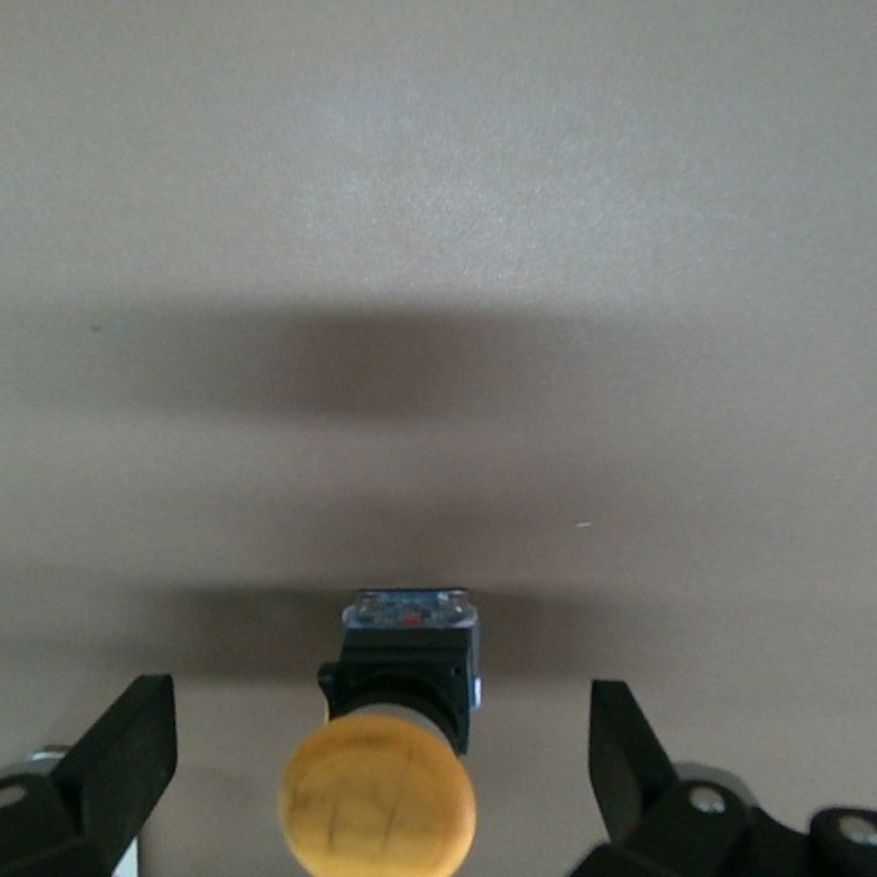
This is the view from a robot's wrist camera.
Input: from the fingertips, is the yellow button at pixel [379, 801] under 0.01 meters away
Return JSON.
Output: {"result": false}
